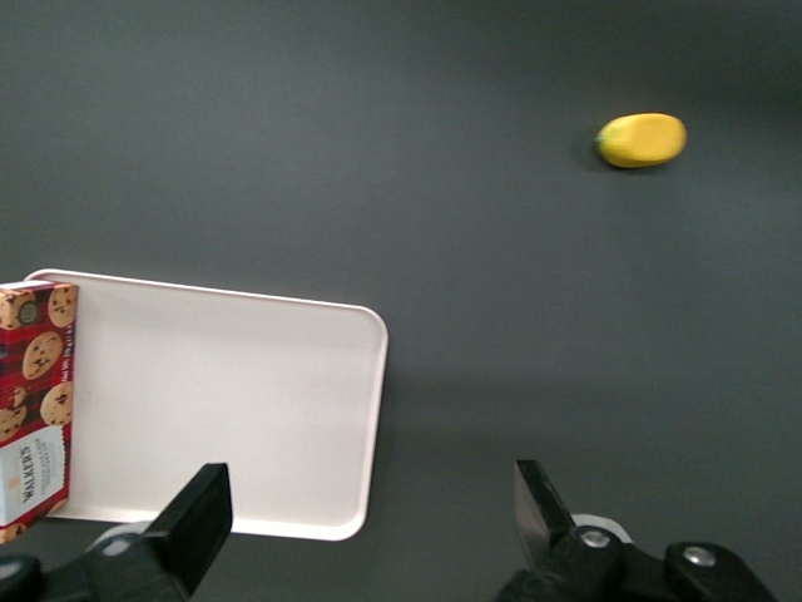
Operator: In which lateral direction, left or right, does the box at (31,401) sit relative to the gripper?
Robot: left
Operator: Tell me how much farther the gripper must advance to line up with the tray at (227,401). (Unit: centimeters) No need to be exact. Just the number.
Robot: 34
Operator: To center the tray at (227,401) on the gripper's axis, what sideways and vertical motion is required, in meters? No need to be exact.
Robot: 0.17 left, 0.11 down
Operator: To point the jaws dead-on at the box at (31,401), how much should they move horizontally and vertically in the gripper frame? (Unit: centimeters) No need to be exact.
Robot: 34 left, 8 down
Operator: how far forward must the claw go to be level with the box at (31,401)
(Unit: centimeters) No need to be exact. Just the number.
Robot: 28
